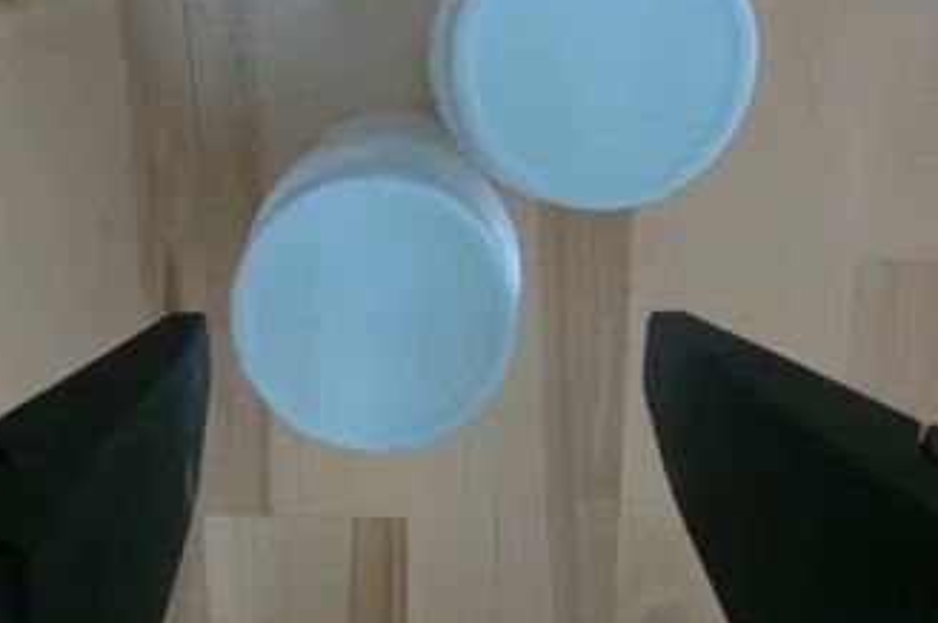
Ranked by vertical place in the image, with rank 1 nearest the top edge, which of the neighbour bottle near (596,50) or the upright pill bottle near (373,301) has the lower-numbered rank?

the neighbour bottle

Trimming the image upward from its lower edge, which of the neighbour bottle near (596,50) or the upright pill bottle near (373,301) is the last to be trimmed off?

the neighbour bottle

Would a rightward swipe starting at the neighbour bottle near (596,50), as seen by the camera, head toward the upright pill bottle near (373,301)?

no

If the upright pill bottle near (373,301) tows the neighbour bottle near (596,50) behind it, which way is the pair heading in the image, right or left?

left

